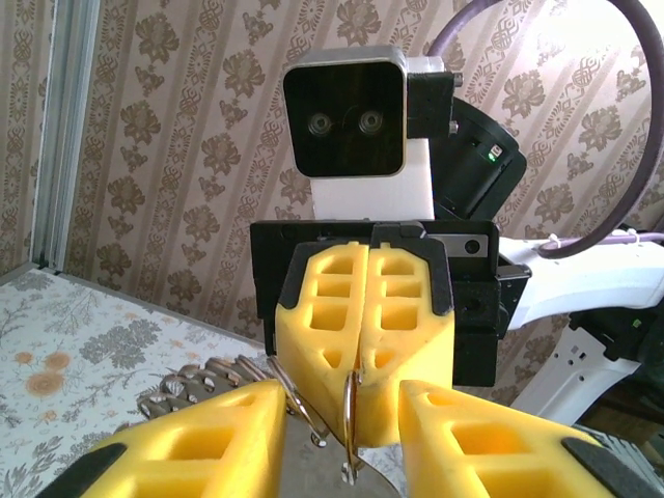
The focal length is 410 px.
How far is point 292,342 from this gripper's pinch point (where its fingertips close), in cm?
2.1

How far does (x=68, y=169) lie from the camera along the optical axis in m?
0.694

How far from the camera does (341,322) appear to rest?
11.3 centimetres

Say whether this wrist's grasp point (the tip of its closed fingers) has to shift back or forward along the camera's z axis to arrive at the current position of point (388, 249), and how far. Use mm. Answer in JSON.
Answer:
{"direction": "forward", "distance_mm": 44}

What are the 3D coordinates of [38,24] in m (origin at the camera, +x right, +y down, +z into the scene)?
(-0.417, -0.317, 0.564)

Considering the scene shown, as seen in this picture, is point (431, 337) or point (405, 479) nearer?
point (431, 337)

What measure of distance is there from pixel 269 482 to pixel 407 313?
5.5 cm

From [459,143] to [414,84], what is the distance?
90mm

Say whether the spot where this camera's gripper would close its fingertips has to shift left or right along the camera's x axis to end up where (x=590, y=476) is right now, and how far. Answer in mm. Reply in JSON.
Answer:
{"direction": "right", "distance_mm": 33}

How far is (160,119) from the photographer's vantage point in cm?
66.8

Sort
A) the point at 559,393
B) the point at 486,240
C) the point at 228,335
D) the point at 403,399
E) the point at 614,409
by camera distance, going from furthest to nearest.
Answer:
the point at 614,409, the point at 228,335, the point at 559,393, the point at 486,240, the point at 403,399

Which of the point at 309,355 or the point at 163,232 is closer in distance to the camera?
the point at 309,355

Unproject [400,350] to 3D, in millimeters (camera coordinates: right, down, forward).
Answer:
(16, 25, 99)

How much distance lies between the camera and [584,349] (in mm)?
413

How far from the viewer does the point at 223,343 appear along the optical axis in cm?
71.2

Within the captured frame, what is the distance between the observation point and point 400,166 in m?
0.151

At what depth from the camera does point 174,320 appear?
28.19 inches

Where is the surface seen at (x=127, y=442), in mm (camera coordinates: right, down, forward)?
(-34, 31, 65)

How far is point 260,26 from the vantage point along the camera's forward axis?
24.01 inches

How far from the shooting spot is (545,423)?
2.71 inches

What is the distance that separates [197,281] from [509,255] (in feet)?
2.035

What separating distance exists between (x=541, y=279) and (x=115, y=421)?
1.698 feet

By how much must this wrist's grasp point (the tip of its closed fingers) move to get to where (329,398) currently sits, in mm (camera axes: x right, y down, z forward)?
(-3, 0, 0)

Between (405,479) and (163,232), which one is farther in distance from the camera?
(163,232)

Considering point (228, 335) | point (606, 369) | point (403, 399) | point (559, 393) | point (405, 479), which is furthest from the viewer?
point (228, 335)

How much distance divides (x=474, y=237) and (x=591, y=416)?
54.34 inches

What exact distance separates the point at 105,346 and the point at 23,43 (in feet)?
1.445
